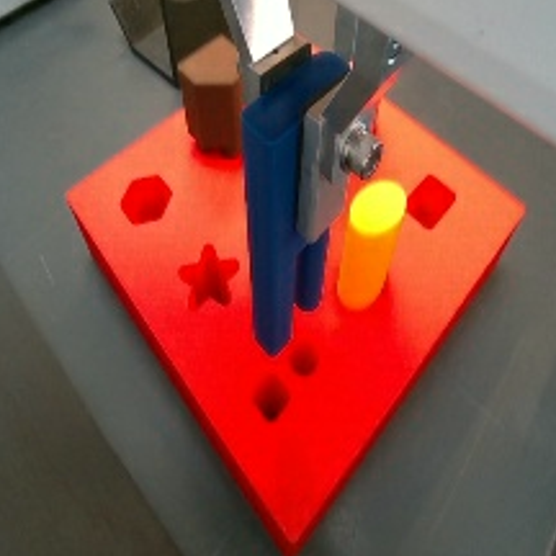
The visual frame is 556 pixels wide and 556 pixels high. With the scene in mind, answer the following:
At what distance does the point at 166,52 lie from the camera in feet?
1.43

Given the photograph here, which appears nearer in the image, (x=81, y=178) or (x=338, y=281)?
(x=338, y=281)

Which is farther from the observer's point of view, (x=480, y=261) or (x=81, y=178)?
(x=81, y=178)

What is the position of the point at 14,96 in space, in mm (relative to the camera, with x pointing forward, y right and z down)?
(411, -275, -142)

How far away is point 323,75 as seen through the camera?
13.0 centimetres

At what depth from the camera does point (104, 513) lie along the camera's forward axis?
0.21 meters

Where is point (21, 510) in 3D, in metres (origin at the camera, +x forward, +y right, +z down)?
(0.186, -0.120, 0.082)

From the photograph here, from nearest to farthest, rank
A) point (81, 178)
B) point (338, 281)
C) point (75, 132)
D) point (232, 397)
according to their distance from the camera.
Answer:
point (232, 397), point (338, 281), point (81, 178), point (75, 132)

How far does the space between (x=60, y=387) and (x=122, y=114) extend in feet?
0.74

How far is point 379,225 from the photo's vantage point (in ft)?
0.67

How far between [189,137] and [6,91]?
252 mm

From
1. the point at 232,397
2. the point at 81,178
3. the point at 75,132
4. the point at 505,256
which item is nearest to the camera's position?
the point at 232,397

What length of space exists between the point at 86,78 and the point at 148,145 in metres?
0.18

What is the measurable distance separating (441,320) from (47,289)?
282mm

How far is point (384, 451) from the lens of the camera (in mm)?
253

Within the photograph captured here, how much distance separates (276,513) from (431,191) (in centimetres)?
20.4

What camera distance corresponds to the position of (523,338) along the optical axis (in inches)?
11.43

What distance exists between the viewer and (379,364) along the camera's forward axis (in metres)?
0.23

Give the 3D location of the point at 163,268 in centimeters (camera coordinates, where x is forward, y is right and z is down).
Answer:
(25.4, -7.2, -0.4)

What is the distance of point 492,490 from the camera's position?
0.801 feet

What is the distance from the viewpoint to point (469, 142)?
0.38 metres

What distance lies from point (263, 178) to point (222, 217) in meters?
0.15

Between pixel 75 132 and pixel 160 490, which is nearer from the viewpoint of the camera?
pixel 160 490
